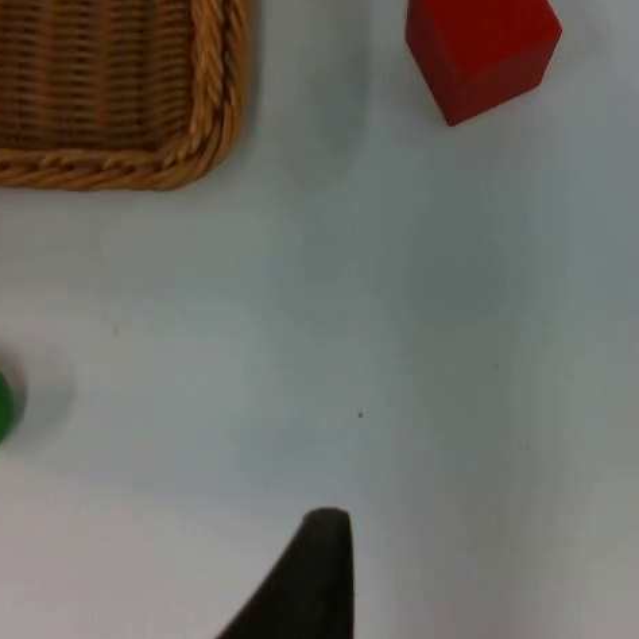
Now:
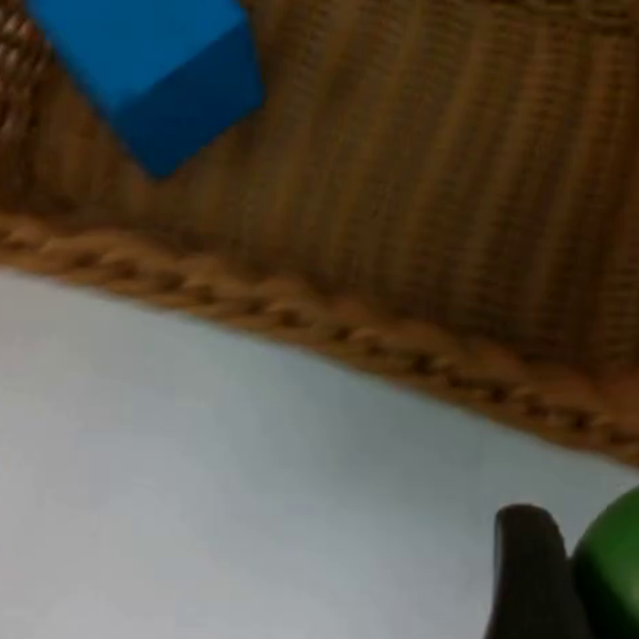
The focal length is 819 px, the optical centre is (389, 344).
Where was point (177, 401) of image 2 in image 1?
out of view
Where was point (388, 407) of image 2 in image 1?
[17, 226]
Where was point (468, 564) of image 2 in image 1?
[107, 320]
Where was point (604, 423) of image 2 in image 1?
[114, 163]
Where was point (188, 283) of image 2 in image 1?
out of view
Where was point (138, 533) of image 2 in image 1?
out of view
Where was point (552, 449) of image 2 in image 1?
[153, 221]
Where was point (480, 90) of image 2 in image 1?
out of view
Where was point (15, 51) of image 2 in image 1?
out of view
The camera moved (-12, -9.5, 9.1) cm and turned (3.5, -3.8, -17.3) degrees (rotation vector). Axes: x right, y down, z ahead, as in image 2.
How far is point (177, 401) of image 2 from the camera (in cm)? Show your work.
Match in image 1: out of view, so can't triangulate
Depth by eye ~ 28.6 cm
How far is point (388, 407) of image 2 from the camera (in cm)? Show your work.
Match in image 1: (17, 226)
Lens distortion: small
With the camera's turn undone = (17, 226) rotated by (-3.5, 3.8, 17.3) degrees = (126, 185)
Shift in x = 126 - 388 = -262 px
Pixels from centre = 126 - 389 = -263 px
Depth = (focal length * move right - pixels from centre * move ahead) / shift = (819 * (-12) - (-263) * 9.1) / (-262) = (-9828 - (-2393.3)) / (-262) = -7434.7 / (-262) = 28.4 cm
